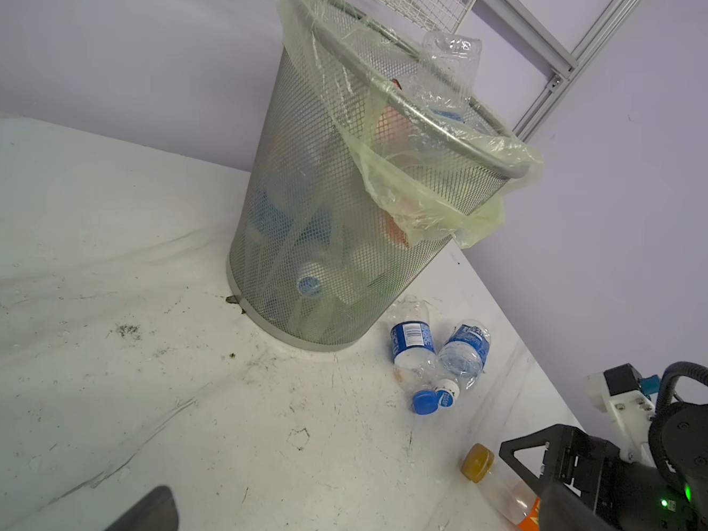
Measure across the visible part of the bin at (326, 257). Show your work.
Actual size ≈ 32.3 cm
Edges: (253, 320), (418, 67)
Size in pixels = √((418 − 253)² + (320 − 67)²) = 302 px
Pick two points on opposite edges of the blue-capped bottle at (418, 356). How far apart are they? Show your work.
Actual size ≈ 5.8 cm
Edges: (393, 361), (435, 353)
Size in pixels = √((435 − 393)² + (361 − 353)²) = 43 px
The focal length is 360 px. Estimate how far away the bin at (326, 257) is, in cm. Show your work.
Distance = focal length × actual size / size in pixels = 360 × 32.3 / 302 = 38.5 cm
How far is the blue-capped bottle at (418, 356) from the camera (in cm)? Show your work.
Distance = focal length × actual size / size in pixels = 360 × 5.8 / 43 = 48.6 cm
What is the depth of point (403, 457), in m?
0.418
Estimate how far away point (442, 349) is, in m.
0.535
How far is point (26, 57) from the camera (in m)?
0.424
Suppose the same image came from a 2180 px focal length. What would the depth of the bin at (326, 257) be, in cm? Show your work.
Distance = focal length × actual size / size in pixels = 2180 × 32.3 / 302 = 233.2 cm
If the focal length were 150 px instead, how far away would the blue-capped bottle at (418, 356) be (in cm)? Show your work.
Distance = focal length × actual size / size in pixels = 150 × 5.8 / 43 = 20.2 cm
